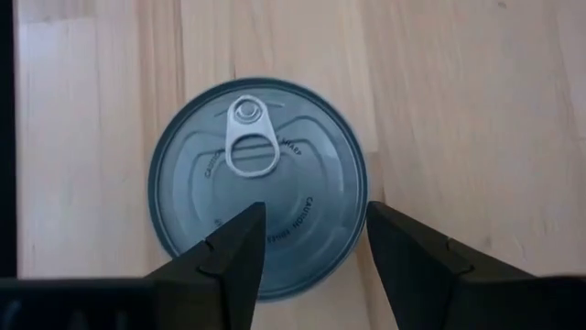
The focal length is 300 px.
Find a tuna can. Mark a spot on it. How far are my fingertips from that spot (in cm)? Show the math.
Where the fingertips would meet: at (320, 213), depth ~ 10.9 cm
Tuna can: at (257, 145), depth ~ 11.2 cm
Forward = object depth - fingertip depth = 11.2 - 10.9 = 0.3 cm
Right of the fingertips ~ -2.3 cm
Down from the fingertips ~ -2.5 cm
Straight-line distance = sqrt(forward**2 + right**2 + down**2) = sqrt(0.3**2 + (-2.3)**2 + (-2.5)**2) = 3.4 cm
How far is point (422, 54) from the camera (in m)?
0.151
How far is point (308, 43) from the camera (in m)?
0.154
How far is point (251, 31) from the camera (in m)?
0.157
